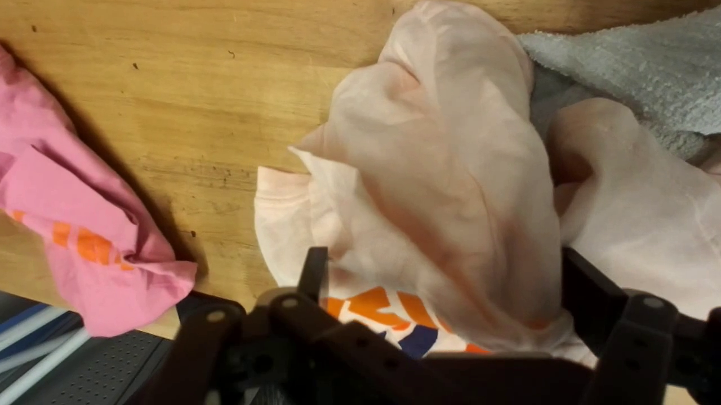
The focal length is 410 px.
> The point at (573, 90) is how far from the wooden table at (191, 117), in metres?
0.257m.
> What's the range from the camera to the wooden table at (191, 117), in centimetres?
31.2cm.
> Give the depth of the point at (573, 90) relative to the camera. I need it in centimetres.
19.8cm.
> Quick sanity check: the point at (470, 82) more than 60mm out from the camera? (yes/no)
Yes.
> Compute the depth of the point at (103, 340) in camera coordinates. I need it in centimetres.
110.2cm.
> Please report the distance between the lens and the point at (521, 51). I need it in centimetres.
19.4cm.
